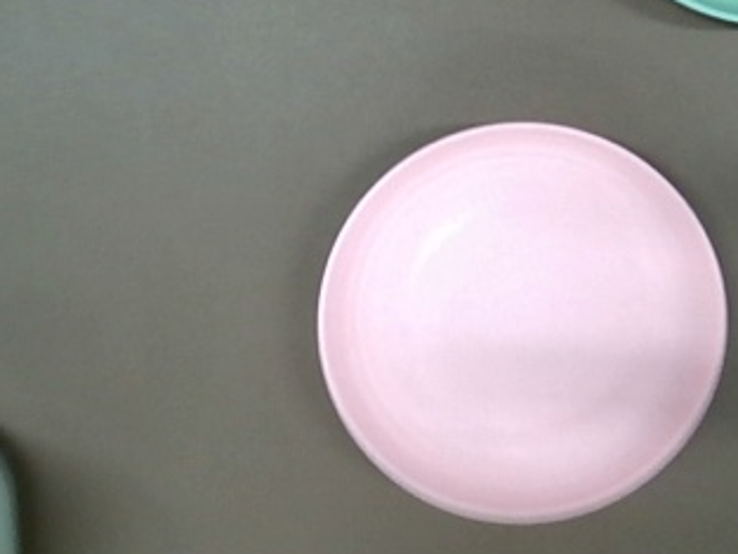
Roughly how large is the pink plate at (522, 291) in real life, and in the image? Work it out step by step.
True span ≈ 20.2 cm
Edge pixels: (319, 322), (725, 322)
Span in the image = 725 − 319 = 406 px
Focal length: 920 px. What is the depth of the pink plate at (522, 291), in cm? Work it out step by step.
Depth = focal length × true span ÷ span in the image = 920 × 20.2 ÷ 406 = 45.8 cm
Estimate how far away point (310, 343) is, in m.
0.48
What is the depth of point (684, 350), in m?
0.46
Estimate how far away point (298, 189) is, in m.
0.46
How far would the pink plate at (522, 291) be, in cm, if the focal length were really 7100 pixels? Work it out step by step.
Depth = focal length × true span ÷ span in the image = 7100 × 20.2 ÷ 406 = 353.3 cm
